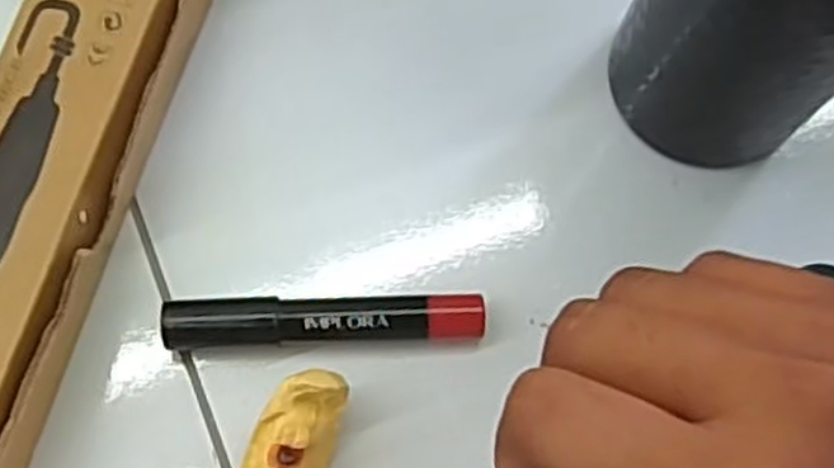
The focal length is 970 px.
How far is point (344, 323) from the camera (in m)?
0.32
